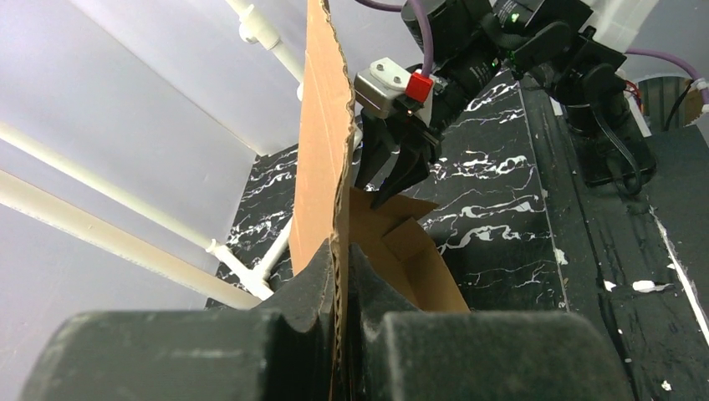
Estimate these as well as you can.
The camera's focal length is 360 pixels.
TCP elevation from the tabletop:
33.9cm
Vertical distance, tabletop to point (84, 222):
36.2cm
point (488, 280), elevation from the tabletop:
0.0cm
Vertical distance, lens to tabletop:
44.2cm
